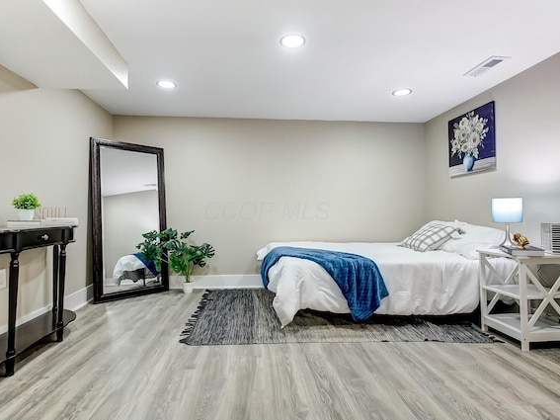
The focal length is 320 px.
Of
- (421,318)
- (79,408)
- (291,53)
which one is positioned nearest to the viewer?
(79,408)

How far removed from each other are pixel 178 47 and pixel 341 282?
2.42m

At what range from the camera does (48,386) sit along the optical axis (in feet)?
6.06

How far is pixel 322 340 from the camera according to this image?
2.62 meters

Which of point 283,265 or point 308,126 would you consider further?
point 308,126

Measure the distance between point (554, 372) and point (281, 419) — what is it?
1825 mm

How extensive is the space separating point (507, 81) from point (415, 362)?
292 centimetres

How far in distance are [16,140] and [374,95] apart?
11.6ft

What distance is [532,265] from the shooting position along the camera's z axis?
8.91ft

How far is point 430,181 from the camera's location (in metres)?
4.82

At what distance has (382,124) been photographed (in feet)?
16.0

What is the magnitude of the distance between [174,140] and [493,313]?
13.9 ft

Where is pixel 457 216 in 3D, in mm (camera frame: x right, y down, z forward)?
(2262, 88, 4194)

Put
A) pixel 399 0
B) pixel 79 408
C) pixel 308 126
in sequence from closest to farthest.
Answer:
pixel 79 408
pixel 399 0
pixel 308 126

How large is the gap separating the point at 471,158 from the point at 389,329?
2.31 m

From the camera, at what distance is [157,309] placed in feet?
11.1

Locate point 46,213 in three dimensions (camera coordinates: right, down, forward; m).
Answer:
(-2.16, 0.04, 2.88)

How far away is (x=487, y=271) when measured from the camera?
3037mm

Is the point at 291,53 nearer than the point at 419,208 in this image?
Yes

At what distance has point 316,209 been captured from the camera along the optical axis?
4730 mm

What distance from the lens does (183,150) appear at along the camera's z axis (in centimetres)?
448

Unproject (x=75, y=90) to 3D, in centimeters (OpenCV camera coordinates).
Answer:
(-222, -130, 340)
